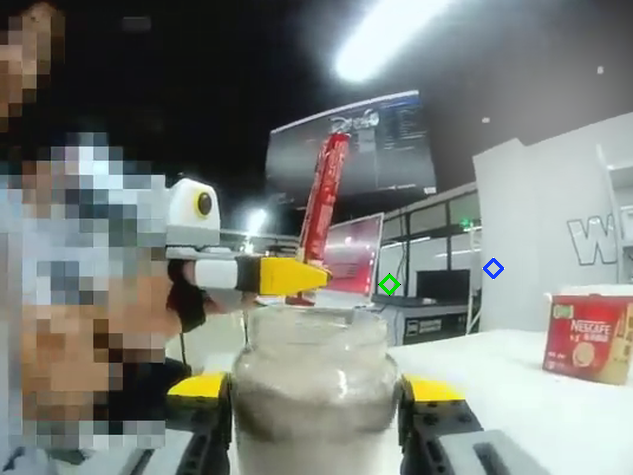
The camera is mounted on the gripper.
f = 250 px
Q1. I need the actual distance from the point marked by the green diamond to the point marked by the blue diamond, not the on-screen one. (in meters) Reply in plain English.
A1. Around 2.78 m, point to point.

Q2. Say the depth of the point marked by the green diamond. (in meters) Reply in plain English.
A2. The depth is 4.86 m.

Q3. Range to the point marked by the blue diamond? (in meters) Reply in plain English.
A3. 2.19 m.

